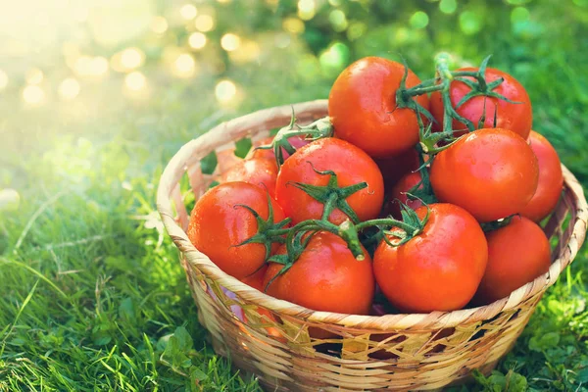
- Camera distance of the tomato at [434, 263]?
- 0.568 meters
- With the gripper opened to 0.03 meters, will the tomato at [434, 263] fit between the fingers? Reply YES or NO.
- NO
